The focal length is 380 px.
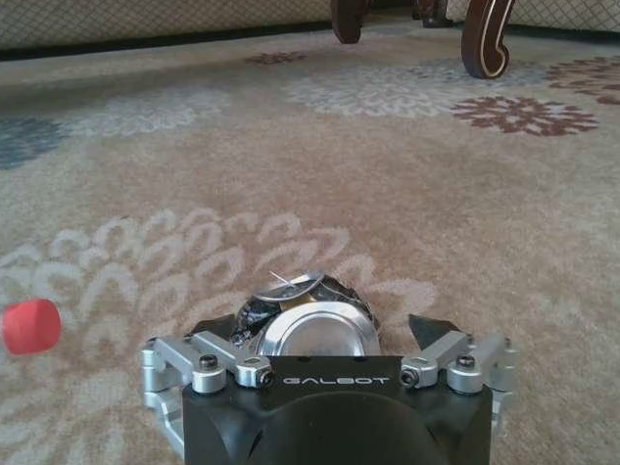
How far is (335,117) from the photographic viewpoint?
0.65m

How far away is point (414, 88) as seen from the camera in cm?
79.0

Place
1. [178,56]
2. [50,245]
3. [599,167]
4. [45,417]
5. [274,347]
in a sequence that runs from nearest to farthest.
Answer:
[274,347]
[45,417]
[50,245]
[599,167]
[178,56]

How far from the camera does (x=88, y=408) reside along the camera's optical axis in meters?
0.22

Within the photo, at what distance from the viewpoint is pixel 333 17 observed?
136.5 centimetres

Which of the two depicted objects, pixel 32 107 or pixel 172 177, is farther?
pixel 32 107

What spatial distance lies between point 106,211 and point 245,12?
1.50 meters

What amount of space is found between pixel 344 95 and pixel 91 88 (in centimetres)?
65.7

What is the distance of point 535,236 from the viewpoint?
34.1 centimetres

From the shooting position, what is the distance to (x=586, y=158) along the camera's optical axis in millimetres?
470

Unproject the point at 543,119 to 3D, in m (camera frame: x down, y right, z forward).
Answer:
(-0.175, 0.362, 0.595)

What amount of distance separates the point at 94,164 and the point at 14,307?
357mm

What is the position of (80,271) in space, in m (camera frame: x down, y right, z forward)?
(0.034, -0.198, 0.326)

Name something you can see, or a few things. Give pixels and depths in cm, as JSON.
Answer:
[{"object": "red cap", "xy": [31, 327], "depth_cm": 21.7}]

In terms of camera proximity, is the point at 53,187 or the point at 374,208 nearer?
the point at 374,208

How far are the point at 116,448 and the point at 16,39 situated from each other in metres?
1.75

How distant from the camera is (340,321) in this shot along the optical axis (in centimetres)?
19.6

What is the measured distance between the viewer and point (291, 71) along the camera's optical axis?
3.288 ft
